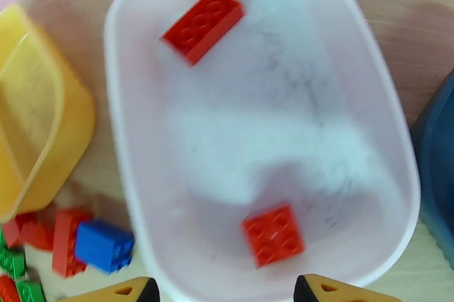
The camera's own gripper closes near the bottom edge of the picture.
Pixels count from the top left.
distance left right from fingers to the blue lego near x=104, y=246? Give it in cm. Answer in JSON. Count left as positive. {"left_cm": 9.5}
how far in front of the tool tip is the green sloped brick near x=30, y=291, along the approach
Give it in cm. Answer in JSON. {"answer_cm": 7.0}
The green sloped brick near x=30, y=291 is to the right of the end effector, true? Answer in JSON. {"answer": false}
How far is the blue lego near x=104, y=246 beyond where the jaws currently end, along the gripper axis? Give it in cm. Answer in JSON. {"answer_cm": 8.2}
